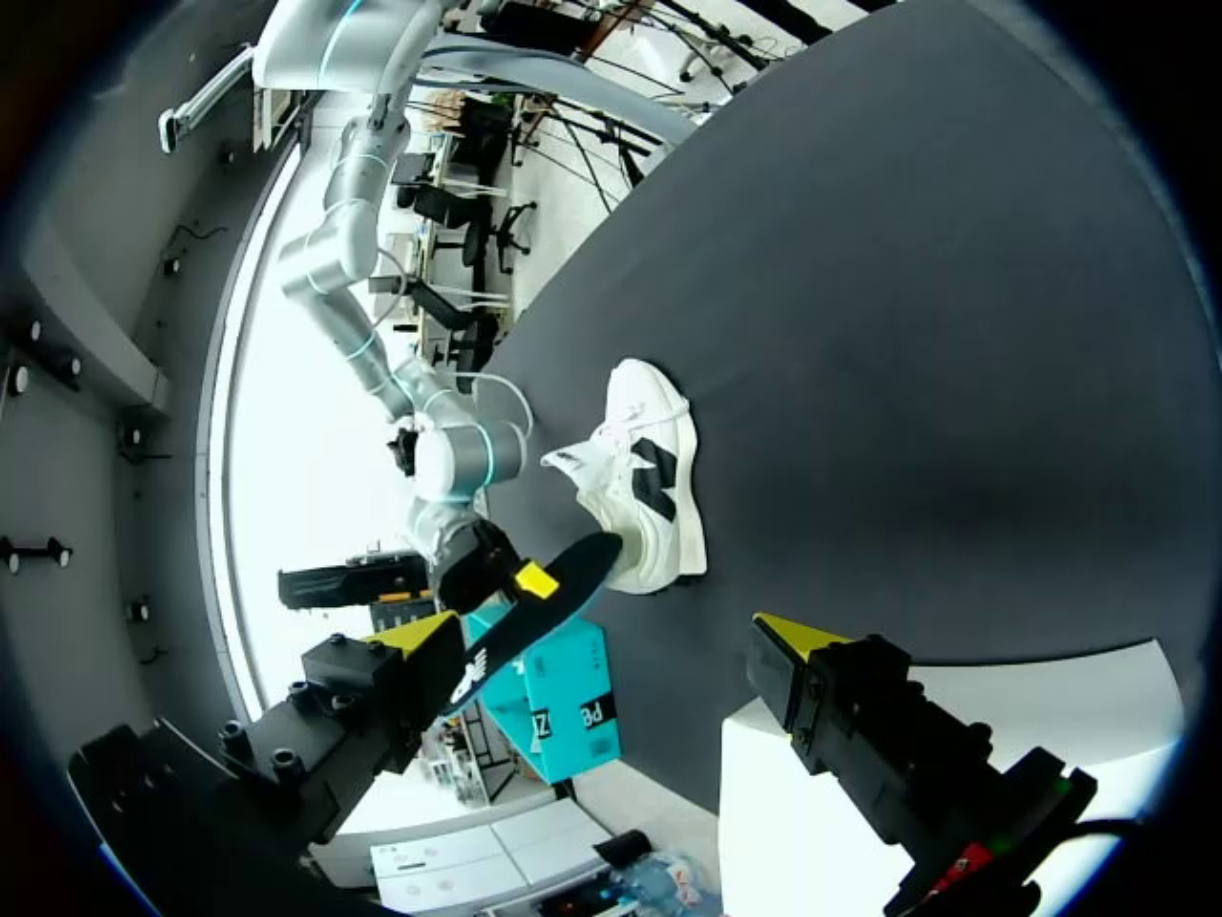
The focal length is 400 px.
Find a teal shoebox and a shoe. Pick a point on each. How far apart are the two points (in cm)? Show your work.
Teal shoebox: pixel (548, 698), depth ≈ 58.6 cm
Shoe: pixel (631, 472), depth ≈ 44.7 cm
Gap in the image plane ≈ 39.4 cm
Depth gap = 58.6 − 44.7 = 13.9 cm
Total distance = √(gap in the image plane² + depth gap²) = √(39.4² + 13.9²) = 41.8 cm
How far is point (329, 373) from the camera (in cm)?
285.1
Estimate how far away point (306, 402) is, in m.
2.720
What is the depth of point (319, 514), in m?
2.682
